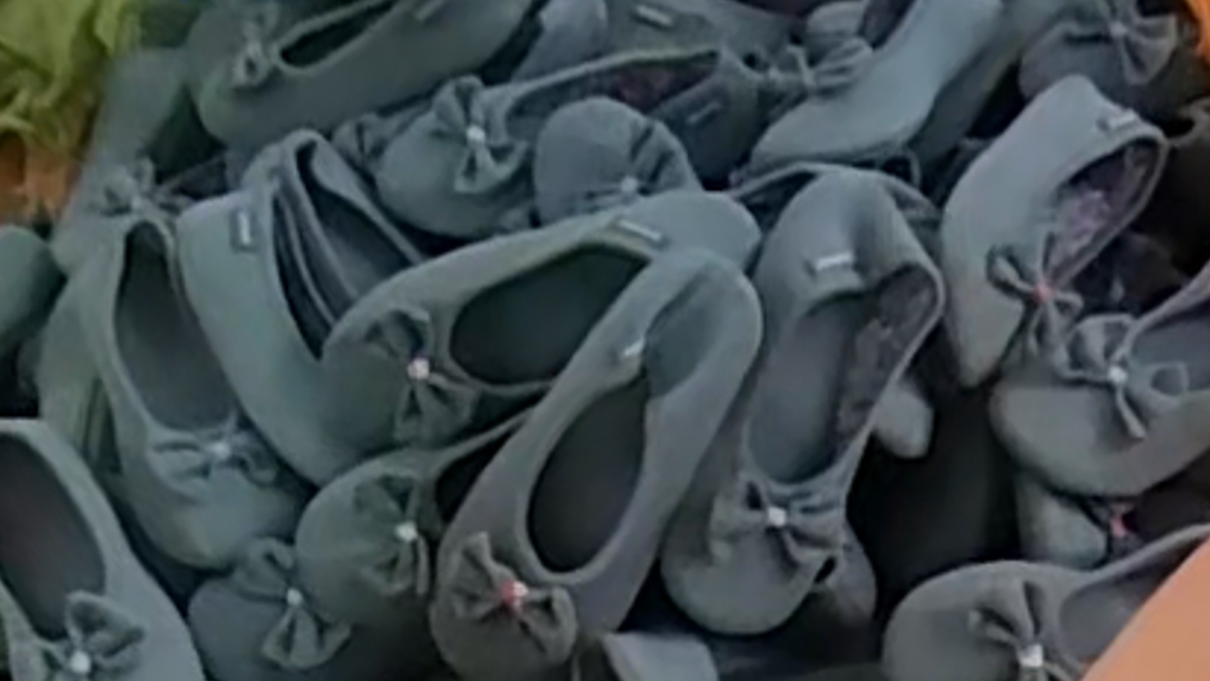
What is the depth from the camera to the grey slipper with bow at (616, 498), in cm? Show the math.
Opposite edges: (708, 252), (475, 680)
Actual size parallel to the image plane ≈ 25.0 cm
Size in the image = √((708 − 475)² + (680 − 252)²) = 487 px
Focal length ≈ 1660 px
Distance = focal length × actual size / size in the image = 1660 × 25.0 / 487 = 85.2 cm
